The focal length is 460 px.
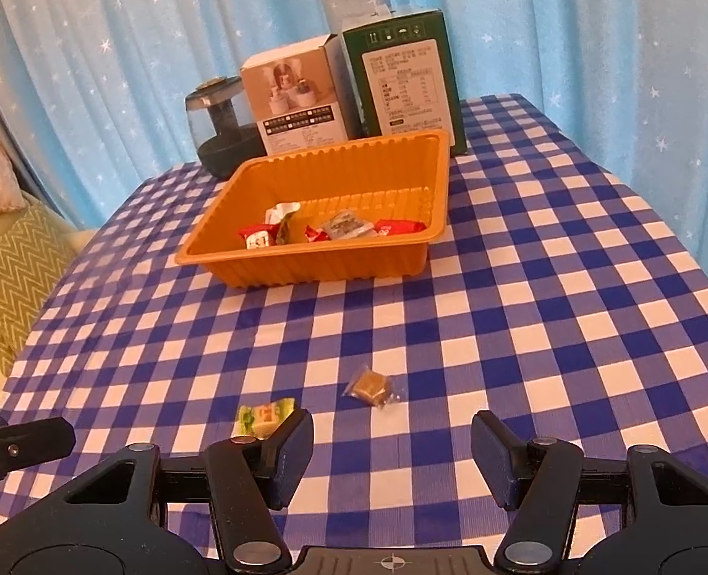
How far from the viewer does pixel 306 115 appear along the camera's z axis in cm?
66.2

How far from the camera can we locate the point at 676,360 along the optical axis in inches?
10.91

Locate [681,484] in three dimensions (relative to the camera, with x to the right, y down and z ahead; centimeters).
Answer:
(6.0, 3.6, 6.4)

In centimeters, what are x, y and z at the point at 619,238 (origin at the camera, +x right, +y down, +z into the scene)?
(25.9, -5.1, 39.8)

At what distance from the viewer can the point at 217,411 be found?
14.54 inches

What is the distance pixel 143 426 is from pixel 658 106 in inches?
38.54

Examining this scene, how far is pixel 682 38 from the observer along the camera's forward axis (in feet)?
1.955

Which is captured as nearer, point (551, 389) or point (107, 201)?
point (551, 389)

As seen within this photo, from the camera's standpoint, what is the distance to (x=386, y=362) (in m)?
0.363

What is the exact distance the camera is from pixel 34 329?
0.558 meters

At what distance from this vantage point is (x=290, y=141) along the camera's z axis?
693mm

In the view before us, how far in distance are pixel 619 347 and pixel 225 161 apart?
66.0cm

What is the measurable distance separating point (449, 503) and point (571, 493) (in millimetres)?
213

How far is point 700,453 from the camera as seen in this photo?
218 mm

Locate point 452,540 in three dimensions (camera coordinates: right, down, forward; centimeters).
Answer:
(5.5, 14.8, 23.7)

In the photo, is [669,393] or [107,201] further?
[107,201]

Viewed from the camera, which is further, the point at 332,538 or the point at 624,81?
the point at 624,81

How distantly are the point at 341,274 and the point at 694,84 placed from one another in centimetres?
77.7

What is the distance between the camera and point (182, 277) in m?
0.548

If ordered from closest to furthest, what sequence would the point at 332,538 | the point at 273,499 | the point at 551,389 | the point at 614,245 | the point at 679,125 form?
the point at 273,499 → the point at 332,538 → the point at 551,389 → the point at 614,245 → the point at 679,125

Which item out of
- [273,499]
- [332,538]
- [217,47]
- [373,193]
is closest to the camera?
[273,499]

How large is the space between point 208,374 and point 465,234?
0.952 ft

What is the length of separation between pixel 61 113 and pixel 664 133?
1.604 metres
